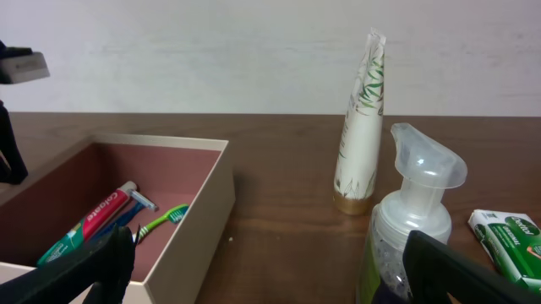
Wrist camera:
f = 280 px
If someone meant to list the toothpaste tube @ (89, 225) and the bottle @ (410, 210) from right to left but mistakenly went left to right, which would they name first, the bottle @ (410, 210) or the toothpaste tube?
the toothpaste tube
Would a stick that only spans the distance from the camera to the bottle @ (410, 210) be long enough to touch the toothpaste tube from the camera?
no
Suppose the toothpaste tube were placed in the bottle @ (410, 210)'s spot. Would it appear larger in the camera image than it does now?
yes
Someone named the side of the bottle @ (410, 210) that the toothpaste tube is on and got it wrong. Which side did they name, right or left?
right
